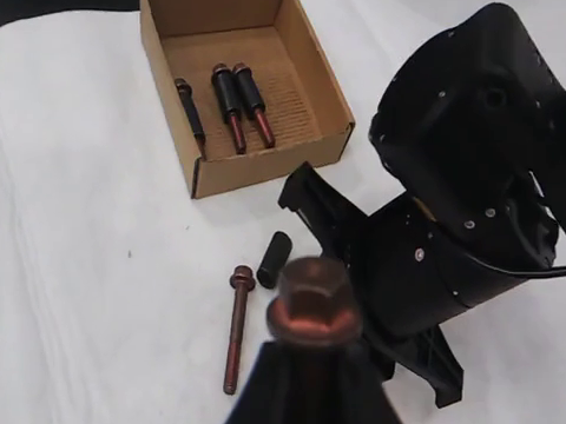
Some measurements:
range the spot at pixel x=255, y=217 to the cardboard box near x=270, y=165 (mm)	38
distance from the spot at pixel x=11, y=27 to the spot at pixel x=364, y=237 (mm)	334
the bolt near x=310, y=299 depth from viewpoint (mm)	100
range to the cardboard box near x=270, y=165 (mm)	408
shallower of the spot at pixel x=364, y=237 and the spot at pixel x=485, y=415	spot at pixel x=364, y=237
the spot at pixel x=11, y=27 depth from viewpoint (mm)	463
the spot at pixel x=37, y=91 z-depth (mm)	433
